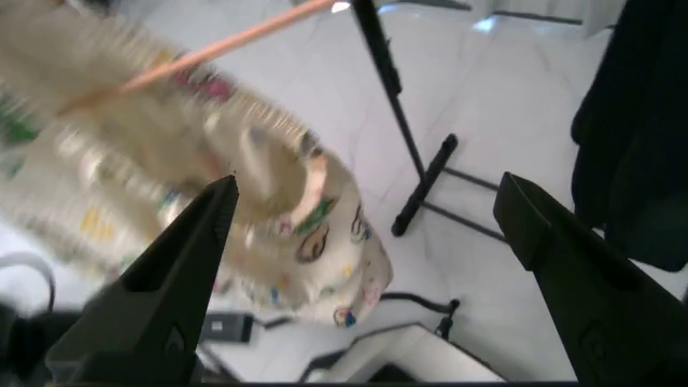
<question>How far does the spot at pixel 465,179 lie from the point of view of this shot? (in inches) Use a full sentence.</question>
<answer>The range from the camera to the spot at pixel 465,179 is 45.5 in.</answer>
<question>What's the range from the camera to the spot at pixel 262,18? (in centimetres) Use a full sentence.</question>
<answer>The camera sees the spot at pixel 262,18 at a depth of 207.8 cm.</answer>
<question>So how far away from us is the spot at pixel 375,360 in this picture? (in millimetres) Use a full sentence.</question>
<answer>The range from the camera to the spot at pixel 375,360 is 774 mm.</answer>
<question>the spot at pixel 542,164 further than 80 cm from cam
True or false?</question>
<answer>true</answer>
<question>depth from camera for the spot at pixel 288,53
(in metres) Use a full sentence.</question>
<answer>The distance between the lens and the spot at pixel 288,53 is 1.829 m.</answer>
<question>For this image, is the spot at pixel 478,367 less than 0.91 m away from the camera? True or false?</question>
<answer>true</answer>
